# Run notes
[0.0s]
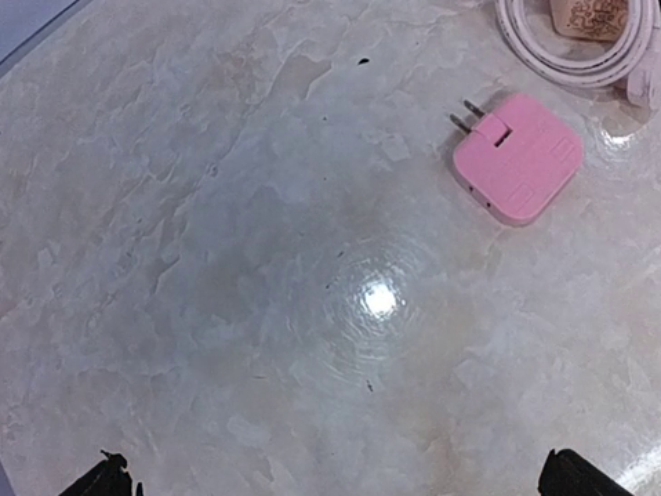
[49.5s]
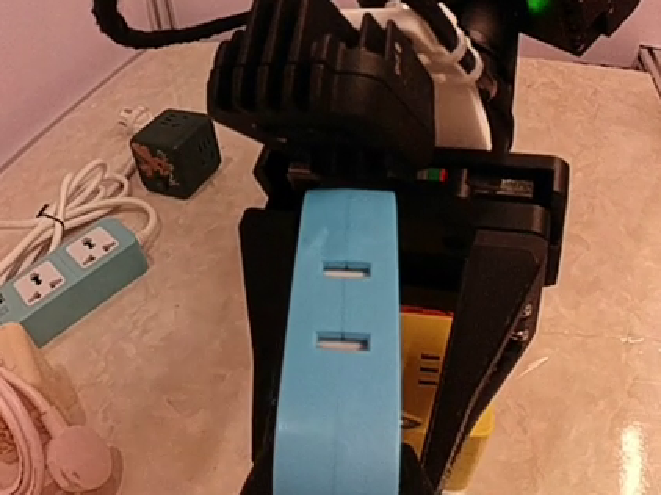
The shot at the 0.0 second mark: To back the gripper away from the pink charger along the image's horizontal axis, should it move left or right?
left
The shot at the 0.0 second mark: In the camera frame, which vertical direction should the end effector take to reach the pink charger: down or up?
up
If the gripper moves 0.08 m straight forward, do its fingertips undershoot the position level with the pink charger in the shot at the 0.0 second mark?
yes
